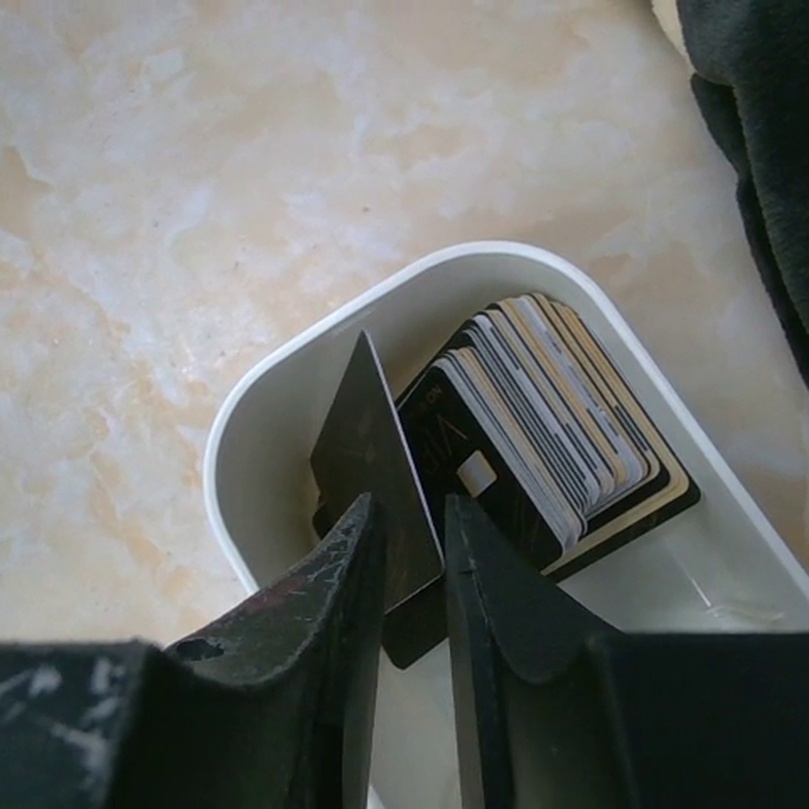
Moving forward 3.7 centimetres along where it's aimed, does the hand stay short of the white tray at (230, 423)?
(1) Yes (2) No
(2)
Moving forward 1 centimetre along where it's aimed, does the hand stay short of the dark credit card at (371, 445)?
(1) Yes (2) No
(1)
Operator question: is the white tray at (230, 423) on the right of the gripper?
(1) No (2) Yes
(1)
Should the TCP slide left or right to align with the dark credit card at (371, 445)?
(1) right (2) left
(2)
